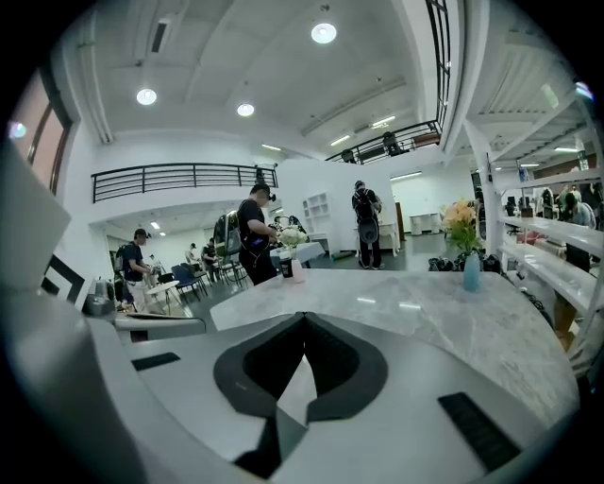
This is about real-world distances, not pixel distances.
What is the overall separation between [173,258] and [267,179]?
14.944ft

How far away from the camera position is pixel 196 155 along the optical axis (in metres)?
3.492

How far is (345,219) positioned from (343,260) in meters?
1.172

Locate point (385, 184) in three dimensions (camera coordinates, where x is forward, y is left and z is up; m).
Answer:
(3.209, -2.046, 1.519)

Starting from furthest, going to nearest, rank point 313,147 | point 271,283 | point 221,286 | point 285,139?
1. point 313,147
2. point 285,139
3. point 221,286
4. point 271,283

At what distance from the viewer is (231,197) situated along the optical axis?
13.879 ft

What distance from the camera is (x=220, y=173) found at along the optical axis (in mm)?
4058

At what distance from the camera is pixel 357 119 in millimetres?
5171

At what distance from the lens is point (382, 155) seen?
14.165 feet

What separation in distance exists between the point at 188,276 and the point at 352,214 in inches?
171.58

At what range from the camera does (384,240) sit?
3.200m

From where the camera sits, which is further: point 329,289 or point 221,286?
point 221,286

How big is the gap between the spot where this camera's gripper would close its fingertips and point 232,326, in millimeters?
490

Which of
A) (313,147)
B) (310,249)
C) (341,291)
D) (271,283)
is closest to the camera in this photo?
(341,291)

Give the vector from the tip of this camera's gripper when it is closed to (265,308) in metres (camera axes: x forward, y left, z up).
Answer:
(0.438, 0.155, -0.210)

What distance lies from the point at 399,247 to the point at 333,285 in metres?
3.350

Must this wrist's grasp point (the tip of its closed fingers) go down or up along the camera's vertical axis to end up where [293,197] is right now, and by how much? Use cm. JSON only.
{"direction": "up", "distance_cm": 171.4}

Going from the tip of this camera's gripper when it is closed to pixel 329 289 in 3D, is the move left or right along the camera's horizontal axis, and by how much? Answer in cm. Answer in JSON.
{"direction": "right", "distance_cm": 11.6}

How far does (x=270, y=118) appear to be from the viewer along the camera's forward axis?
189.41 inches

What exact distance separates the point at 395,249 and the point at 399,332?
10.747ft

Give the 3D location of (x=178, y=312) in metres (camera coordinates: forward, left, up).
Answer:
(1.851, 2.189, -1.178)

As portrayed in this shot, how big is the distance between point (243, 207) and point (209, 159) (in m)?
4.342

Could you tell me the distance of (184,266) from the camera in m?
2.676

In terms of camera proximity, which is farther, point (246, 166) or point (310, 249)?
point (246, 166)

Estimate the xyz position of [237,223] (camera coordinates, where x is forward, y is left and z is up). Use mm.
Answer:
(1304, 660, 203)

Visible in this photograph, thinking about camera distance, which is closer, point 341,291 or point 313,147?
point 341,291

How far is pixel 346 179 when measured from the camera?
145.75 inches
